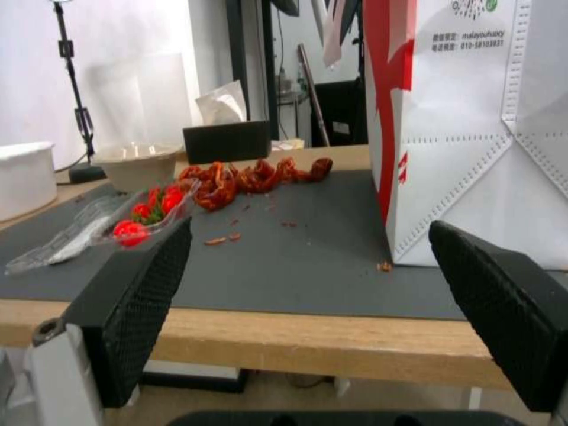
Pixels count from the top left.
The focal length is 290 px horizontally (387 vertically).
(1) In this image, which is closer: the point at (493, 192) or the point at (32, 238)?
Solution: The point at (493, 192).
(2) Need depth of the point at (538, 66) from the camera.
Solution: 23.5 centimetres.
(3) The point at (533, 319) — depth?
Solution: 7.3 centimetres.
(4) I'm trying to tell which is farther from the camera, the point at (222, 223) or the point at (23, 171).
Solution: The point at (23, 171).
